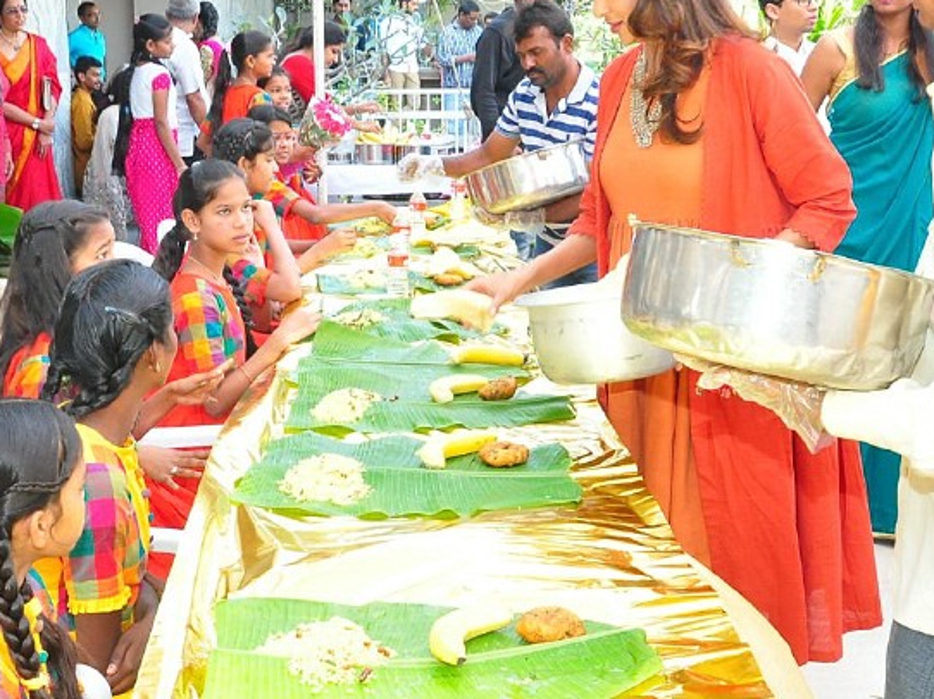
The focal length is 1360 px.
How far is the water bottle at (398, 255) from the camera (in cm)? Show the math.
Opposite edges: (399, 213), (398, 297)
Real span: about 26.5 cm
Span in pixels = sqrt((399 - 398)^2 + (297 - 213)^2) = 84 px
Depth = focal length * real span / span in pixels = 1360 * 26.5 / 84 = 429.0 cm
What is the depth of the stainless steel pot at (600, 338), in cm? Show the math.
Opposite edges: (552, 382), (667, 351)
Real span: about 18.8 cm
Span in pixels = sqrt((667 - 552)^2 + (382 - 351)^2) = 119 px
Depth = focal length * real span / span in pixels = 1360 * 18.8 / 119 = 214.9 cm
